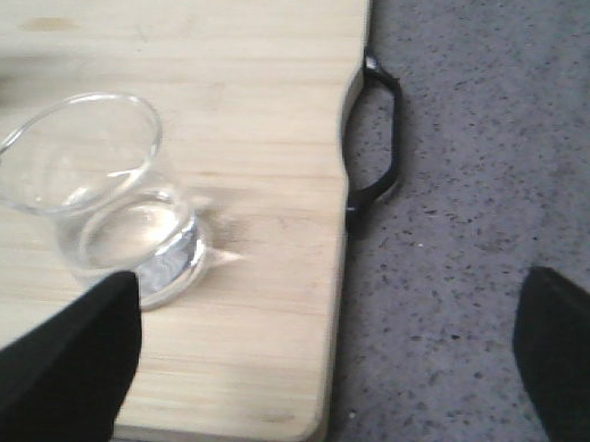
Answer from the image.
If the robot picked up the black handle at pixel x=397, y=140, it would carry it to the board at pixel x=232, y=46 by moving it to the left in the frame.
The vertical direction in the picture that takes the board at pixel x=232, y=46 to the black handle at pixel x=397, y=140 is down.
